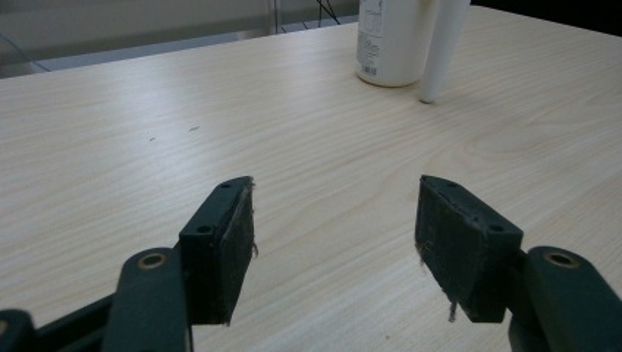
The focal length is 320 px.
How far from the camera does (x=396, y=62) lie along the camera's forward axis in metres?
0.308

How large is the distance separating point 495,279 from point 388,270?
0.094 meters

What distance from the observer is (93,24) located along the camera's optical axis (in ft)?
4.141

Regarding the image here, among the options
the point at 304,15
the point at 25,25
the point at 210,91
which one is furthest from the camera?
the point at 304,15

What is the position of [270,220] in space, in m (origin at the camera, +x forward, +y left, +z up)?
(0.186, 0.024, -0.026)

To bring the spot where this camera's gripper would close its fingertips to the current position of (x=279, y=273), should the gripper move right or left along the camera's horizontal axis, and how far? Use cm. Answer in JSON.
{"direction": "left", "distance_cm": 2.5}

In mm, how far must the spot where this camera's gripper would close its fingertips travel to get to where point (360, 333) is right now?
66

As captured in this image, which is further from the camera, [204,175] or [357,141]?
[357,141]

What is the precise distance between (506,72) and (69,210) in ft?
1.434

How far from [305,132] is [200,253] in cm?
19.9

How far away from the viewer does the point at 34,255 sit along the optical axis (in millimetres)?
164

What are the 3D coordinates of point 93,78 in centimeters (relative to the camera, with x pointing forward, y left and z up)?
(33.2, 22.9, 10.3)

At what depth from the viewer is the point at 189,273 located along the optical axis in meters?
0.069

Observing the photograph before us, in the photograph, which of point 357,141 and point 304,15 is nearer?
point 357,141

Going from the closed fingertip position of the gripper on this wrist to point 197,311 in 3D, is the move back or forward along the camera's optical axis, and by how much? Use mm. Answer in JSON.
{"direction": "back", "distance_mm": 42}

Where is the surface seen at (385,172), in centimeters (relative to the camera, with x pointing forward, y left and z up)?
(22.2, -5.1, 0.3)

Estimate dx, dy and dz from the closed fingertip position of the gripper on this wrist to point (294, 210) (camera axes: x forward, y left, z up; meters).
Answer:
(0.079, 0.020, -0.013)

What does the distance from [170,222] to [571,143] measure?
0.307 metres

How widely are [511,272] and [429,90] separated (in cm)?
25.2

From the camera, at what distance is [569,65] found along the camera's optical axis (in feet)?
1.286

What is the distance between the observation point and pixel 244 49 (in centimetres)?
41.5

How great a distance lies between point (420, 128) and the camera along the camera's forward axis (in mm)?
269

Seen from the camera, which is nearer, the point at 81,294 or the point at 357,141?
the point at 81,294

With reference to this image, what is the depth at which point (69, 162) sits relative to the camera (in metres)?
0.224

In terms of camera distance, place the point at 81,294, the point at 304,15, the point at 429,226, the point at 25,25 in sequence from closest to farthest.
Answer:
the point at 429,226
the point at 81,294
the point at 25,25
the point at 304,15

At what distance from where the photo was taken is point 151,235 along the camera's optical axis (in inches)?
6.91

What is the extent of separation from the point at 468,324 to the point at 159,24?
1.611m
